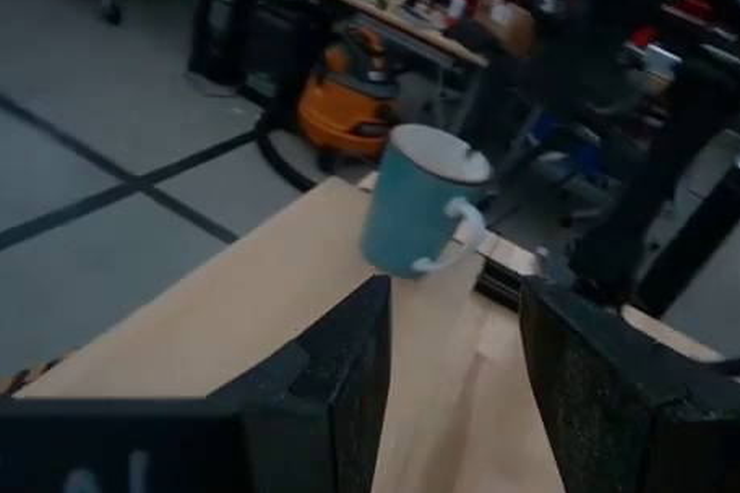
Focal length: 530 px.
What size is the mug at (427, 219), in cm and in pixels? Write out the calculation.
Real size ~ 13.8 cm
Opposite edges: (414, 276), (448, 133)
Apparent size = sqrt((448 - 414)**2 + (276 - 133)**2) = 147 px
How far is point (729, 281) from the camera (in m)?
3.224
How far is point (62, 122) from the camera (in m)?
2.160
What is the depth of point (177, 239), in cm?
184.7
